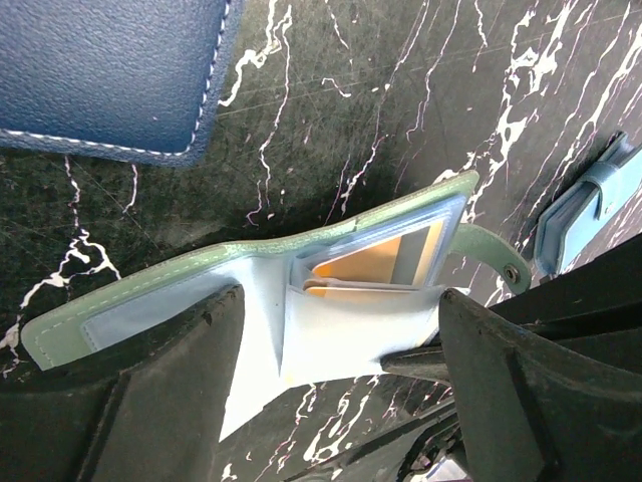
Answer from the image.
Can you see whether the spot at pixel (281, 216) or the spot at pixel (131, 239) is farther from the camera?
spot at pixel (281, 216)
Does the camera see the spot at pixel (328, 339) at a greater distance than the spot at pixel (565, 244)?
no
What's the z-distance of the spot at pixel (235, 347) from the camera in centimetres?
14
distance camera the spot at pixel (93, 303)
In centimetres, please.
12
Distance from the spot at pixel (328, 339) to the spot at pixel (131, 239) in centimetres?
9
At what distance from the camera does the spot at pixel (612, 109) appear in centimetres?
28
